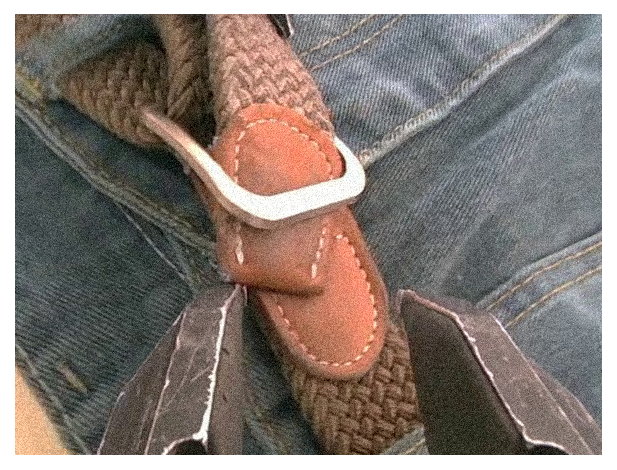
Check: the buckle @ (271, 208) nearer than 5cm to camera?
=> no
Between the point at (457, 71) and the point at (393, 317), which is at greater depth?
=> the point at (457, 71)
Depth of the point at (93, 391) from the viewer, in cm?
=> 11.2cm
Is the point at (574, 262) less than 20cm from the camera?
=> yes
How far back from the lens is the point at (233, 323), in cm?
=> 7.8cm
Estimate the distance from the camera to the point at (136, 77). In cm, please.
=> 13.1cm
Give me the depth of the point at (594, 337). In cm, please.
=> 12.8cm
